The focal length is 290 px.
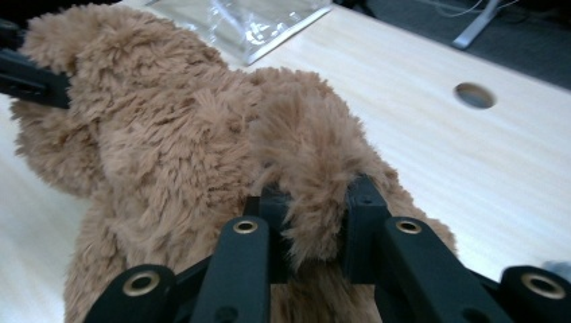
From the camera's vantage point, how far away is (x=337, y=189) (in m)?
0.085

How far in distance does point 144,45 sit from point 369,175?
13.4 centimetres

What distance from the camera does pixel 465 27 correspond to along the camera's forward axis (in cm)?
166.3

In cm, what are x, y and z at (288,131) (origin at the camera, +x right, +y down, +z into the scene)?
(0.1, -1.0, 9.6)

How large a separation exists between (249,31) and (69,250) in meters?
0.363

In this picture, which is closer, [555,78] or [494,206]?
[494,206]

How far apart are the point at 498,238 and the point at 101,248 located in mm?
306

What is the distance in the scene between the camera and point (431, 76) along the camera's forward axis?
1.295ft

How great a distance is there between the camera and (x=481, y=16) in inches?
65.73

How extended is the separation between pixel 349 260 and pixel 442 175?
0.261 metres

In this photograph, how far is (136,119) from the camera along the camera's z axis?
130mm

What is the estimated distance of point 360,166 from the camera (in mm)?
94

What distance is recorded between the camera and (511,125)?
1.127ft

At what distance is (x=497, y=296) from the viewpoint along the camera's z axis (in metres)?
0.060

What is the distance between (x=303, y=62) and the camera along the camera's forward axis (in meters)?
0.405

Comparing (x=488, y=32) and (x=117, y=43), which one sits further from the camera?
(x=488, y=32)

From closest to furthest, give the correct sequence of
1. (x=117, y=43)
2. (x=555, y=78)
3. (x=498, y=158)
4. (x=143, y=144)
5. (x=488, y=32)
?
(x=143, y=144), (x=117, y=43), (x=498, y=158), (x=555, y=78), (x=488, y=32)

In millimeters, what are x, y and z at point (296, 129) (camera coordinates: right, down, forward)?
(4, -10, 96)

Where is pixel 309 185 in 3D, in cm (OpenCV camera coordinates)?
(0.7, 0.7, 8.5)

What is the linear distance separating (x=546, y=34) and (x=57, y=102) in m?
2.282

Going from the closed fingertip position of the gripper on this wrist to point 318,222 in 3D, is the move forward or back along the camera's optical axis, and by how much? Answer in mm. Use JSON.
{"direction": "back", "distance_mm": 30}

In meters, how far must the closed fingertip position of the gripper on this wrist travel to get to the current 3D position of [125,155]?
0.073

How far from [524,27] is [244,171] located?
7.368 feet

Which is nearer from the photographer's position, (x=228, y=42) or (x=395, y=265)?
(x=395, y=265)

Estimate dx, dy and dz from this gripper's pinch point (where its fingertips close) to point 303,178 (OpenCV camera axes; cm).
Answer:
(-0.3, -0.2, -2.6)

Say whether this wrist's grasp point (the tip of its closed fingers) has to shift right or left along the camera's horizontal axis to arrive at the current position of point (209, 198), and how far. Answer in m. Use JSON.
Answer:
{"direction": "left", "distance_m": 0.035}

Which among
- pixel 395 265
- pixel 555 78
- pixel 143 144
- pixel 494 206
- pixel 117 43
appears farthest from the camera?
pixel 555 78
